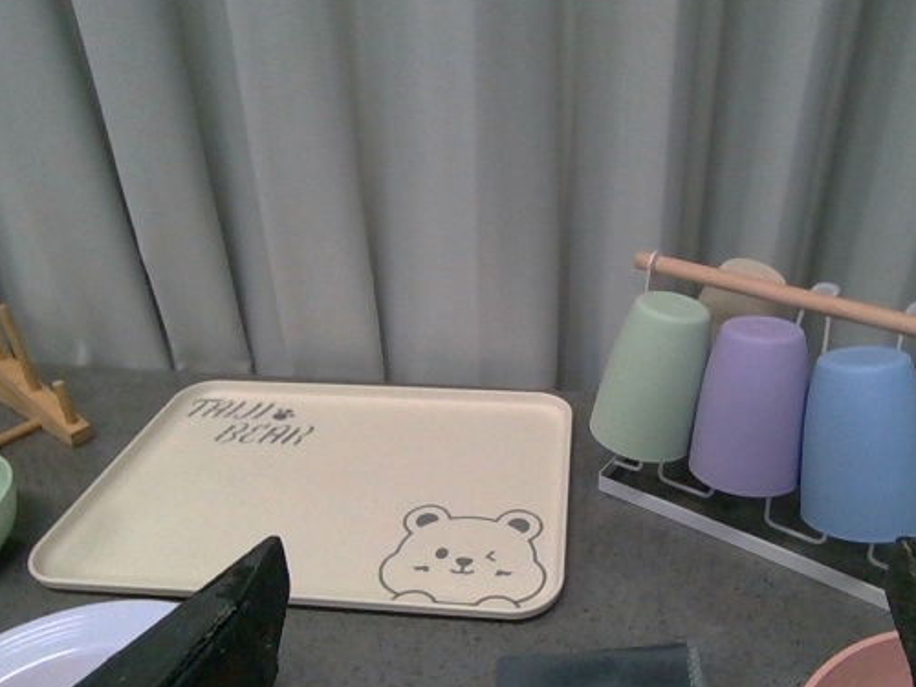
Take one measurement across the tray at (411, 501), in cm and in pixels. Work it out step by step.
Physical size ≈ 38.0 cm
Edges: (92, 484), (566, 507)
Size in pixels = √((566 - 92)² + (507 - 484)²) = 475 px
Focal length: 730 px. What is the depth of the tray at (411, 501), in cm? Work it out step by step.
Distance from the camera = focal length × physical size / size in pixels = 730 × 38.0 / 475 = 58.4 cm
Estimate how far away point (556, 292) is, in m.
0.693
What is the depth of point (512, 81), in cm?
58.2
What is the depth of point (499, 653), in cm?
45.0
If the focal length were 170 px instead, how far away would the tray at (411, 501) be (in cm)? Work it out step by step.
Distance from the camera = focal length × physical size / size in pixels = 170 × 38.0 / 475 = 13.6 cm
